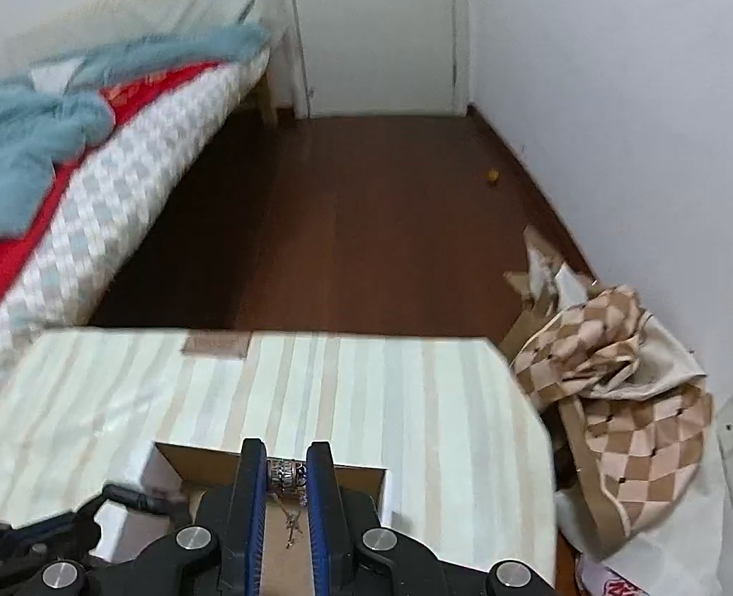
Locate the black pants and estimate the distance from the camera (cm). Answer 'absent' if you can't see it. absent
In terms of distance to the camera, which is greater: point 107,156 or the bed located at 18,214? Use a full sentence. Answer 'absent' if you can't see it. Of the pair point 107,156 and the bed located at 18,214, the one farther out is point 107,156.
